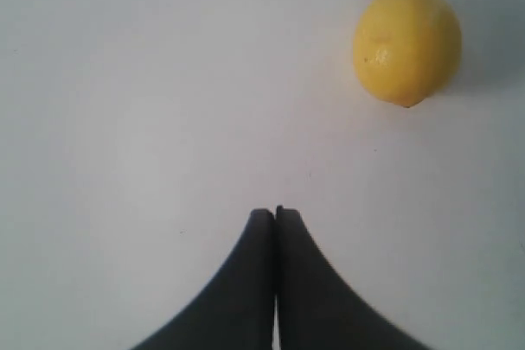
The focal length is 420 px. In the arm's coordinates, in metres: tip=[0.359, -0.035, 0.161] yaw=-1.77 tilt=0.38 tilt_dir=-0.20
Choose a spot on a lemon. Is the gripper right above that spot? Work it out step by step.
Lemon: at (406, 44)
Where the gripper would land: (270, 183)
Gap right in the picture ≈ 0.067 m
Gap up in the picture ≈ 0.076 m
Picture right, in the arm's axes = (cos(yaw), sin(yaw)) = (cos(-1.77), sin(-1.77)) = (-0.198, -0.980)
Picture up, in the arm's axes = (-sin(yaw), cos(yaw)) = (0.980, -0.198)
Move = gap right · picture right + gap up · picture up = 0.067 · (-0.198, -0.980) + 0.076 · (0.980, -0.198) = (0.061, -0.081) m
New position = tip + move = (0.359, -0.035) + (0.061, -0.081) = (0.420, -0.116) m
Distance to move = √(0.061² + (-0.081)²) = 0.101 m
Lined up (within 0.02 m)? 0.101 ≥ 0.02, so no
